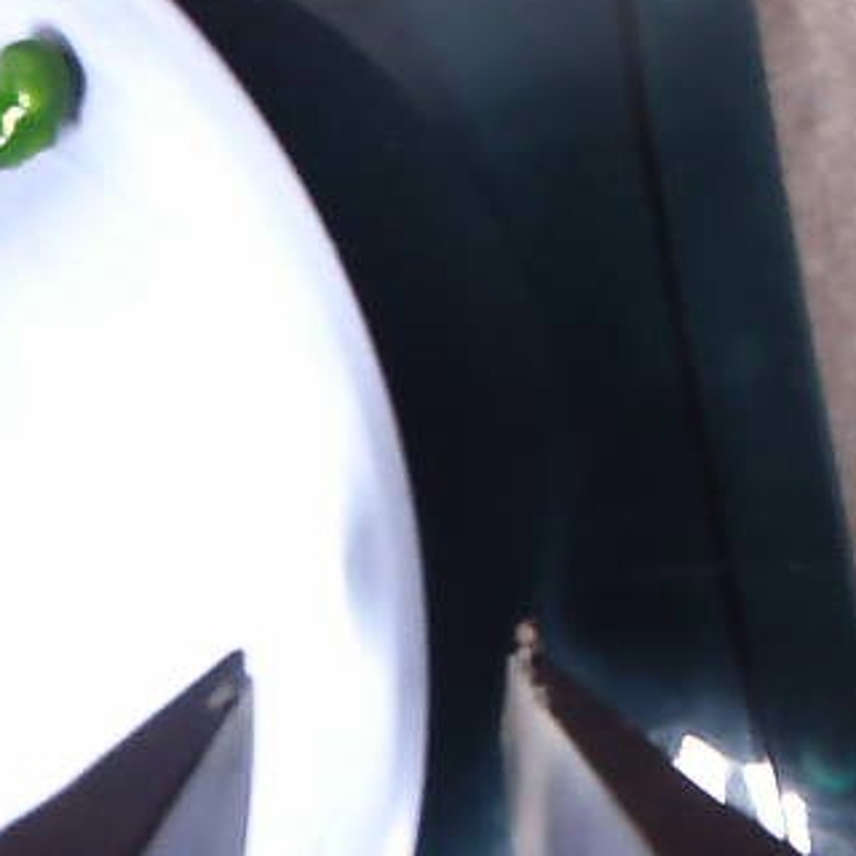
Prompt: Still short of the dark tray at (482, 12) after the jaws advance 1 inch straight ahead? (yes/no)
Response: Yes

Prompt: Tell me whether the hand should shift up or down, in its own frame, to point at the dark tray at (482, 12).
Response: Up

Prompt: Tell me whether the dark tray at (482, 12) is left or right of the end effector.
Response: Right

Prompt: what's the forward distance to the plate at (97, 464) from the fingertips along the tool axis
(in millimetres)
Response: ~54 millimetres

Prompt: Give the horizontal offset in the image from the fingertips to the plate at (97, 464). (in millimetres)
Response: 41 millimetres left

